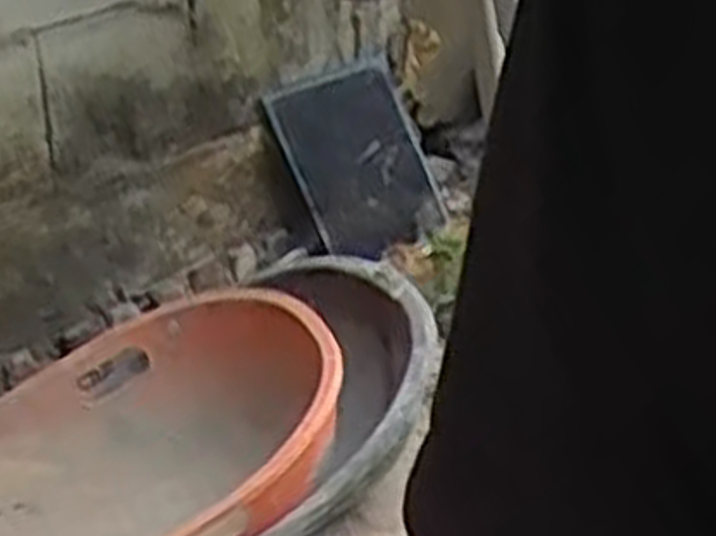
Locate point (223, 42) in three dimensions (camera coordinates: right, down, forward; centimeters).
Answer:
(-17.0, -28.5, 174.6)

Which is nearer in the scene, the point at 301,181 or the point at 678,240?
the point at 678,240

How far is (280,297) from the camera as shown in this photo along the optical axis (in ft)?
4.64

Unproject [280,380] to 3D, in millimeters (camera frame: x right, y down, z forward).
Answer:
(-80, 116, 1403)

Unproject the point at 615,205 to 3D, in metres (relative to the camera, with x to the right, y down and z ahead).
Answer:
(0.057, -0.014, 0.303)

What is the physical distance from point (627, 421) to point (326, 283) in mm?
1110

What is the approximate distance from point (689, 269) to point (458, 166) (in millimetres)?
2003

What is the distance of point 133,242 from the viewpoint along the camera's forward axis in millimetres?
1693

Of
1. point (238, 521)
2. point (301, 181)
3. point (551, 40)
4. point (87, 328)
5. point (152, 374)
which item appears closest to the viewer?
point (551, 40)

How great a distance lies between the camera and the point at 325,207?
1894 millimetres

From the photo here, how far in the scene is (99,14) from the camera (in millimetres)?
1672

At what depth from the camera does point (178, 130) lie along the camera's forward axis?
1.72 m

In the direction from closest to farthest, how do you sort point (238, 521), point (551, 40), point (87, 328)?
point (551, 40), point (238, 521), point (87, 328)

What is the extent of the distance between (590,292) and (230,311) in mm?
1116

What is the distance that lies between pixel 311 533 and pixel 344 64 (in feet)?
3.00

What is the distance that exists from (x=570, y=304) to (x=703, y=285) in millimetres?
36

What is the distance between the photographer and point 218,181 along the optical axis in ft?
5.91

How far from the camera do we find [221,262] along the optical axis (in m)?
1.82

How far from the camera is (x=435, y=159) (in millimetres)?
2275

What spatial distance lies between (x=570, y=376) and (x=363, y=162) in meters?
1.65

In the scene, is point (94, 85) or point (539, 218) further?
point (94, 85)

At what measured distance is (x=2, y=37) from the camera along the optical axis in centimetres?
146.6
